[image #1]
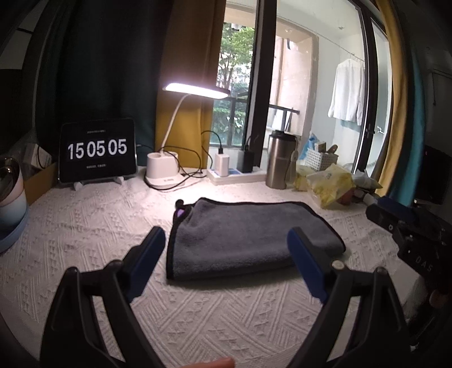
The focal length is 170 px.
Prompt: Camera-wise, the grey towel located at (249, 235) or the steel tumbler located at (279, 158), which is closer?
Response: The grey towel.

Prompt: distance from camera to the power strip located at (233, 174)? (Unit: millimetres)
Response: 518mm.

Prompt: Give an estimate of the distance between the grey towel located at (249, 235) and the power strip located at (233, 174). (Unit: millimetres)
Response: 260mm.

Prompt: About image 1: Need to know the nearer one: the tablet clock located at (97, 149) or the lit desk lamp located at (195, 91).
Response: The lit desk lamp.

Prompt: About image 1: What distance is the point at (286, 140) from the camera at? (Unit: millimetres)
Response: 452mm.

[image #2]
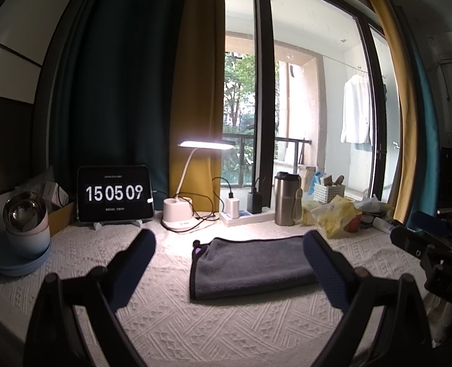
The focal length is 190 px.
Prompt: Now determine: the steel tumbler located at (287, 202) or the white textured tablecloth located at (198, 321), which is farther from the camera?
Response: The steel tumbler.

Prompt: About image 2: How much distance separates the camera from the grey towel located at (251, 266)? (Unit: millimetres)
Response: 356mm.

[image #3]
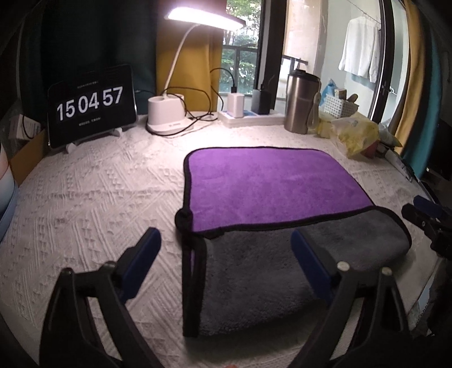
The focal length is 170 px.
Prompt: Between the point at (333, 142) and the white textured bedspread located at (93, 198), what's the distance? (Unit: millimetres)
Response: 534mm.

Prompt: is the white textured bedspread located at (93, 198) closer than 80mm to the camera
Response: No.

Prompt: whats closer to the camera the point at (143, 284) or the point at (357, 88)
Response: The point at (143, 284).

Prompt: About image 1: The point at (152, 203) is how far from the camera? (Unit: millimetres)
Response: 356mm.

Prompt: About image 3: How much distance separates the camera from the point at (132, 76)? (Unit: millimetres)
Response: 342mm.

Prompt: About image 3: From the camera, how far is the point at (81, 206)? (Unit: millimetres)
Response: 174mm.

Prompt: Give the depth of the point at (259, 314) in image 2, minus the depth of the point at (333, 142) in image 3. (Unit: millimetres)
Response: -160mm.

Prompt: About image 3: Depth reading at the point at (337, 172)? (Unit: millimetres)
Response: 275mm.

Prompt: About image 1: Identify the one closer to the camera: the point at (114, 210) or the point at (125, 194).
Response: The point at (114, 210).

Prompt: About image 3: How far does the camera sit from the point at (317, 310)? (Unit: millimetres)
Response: 106mm.

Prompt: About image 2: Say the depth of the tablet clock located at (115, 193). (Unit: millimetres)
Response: 522mm.

